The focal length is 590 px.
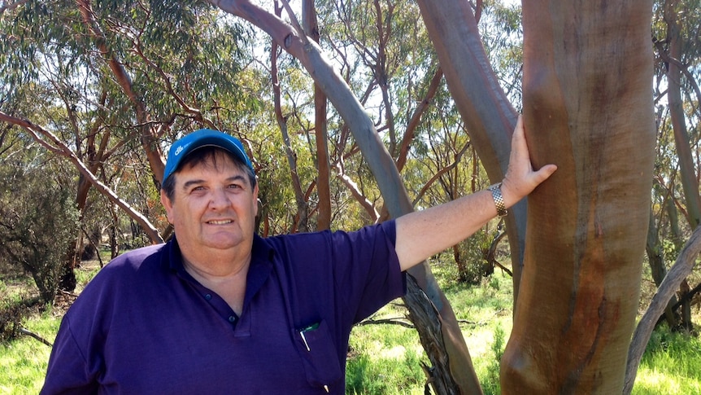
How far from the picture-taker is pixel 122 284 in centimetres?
141

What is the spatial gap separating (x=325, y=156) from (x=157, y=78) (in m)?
2.81

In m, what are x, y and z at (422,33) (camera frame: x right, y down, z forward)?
(1.25, -2.84, 10.23)

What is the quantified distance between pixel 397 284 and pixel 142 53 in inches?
244

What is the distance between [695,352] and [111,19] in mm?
7164

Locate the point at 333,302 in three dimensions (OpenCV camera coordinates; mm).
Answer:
(-43, 273, 1529)

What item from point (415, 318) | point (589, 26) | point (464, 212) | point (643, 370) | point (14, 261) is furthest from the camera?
point (14, 261)

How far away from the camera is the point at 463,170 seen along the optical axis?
17141 mm

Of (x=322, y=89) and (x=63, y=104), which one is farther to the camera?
(x=63, y=104)

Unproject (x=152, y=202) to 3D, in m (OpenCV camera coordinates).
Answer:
(-4.85, 0.12, 14.41)

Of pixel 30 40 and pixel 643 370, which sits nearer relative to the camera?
pixel 643 370

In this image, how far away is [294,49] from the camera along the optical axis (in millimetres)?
4168

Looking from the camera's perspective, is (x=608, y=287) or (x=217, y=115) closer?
(x=608, y=287)

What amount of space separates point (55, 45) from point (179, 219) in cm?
750

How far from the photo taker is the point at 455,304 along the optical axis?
432 inches

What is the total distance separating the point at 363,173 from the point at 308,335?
9.60 m

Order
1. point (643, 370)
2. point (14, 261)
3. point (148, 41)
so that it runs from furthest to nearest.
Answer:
point (14, 261)
point (148, 41)
point (643, 370)

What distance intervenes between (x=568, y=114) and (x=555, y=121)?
0.12ft

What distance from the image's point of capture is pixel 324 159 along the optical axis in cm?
594

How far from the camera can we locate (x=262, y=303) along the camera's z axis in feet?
4.77

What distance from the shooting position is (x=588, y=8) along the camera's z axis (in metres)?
1.15

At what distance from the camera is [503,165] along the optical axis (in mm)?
1932

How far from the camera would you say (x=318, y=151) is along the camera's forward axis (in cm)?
593
